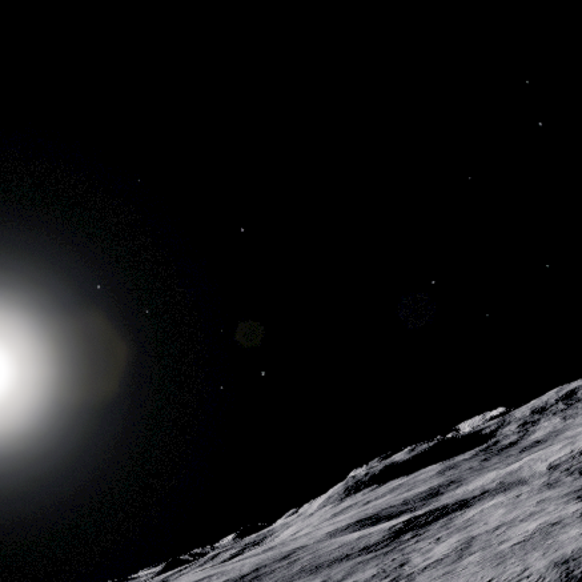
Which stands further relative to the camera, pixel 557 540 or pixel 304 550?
pixel 304 550

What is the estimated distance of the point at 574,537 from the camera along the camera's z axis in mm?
19104

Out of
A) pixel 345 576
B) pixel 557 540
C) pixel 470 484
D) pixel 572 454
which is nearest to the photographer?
pixel 557 540

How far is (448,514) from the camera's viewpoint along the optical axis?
4080 cm

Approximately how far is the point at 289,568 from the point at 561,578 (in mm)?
33876

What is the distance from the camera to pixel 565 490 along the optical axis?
29.9 meters

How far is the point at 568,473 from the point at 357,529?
35053 mm

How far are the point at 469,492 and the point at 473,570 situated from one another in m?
33.9

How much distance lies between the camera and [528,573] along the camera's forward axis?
56.0 feet

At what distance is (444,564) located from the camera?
23.5 meters

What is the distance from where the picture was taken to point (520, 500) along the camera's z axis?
32.9m

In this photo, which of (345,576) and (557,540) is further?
(345,576)

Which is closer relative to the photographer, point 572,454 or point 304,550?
point 572,454

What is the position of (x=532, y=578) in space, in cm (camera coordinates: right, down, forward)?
(1021, 1223, 1630)

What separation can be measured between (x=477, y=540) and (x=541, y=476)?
22.6m

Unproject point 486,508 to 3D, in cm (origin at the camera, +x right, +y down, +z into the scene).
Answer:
(1762, 1964, 3540)

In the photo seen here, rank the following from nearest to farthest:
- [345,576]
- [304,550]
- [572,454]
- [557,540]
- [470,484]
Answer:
1. [557,540]
2. [345,576]
3. [572,454]
4. [304,550]
5. [470,484]

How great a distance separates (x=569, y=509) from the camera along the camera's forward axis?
24.2m

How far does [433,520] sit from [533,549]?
2350cm

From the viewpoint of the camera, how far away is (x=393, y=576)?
2535 centimetres

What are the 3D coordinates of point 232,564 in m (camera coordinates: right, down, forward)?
(-9.94, 48.10, 71.45)

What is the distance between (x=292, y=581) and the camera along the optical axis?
118 feet

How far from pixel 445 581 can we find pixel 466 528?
11.7m
